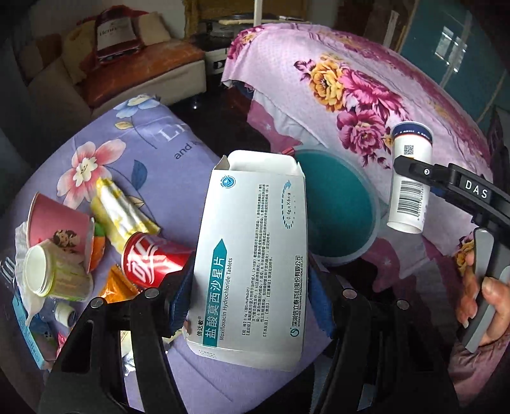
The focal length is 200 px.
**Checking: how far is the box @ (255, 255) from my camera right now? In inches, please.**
3.9 in

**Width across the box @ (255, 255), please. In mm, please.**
59 mm

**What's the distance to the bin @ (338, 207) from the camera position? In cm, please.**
44.4 cm

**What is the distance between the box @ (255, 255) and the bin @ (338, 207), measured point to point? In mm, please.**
406 mm

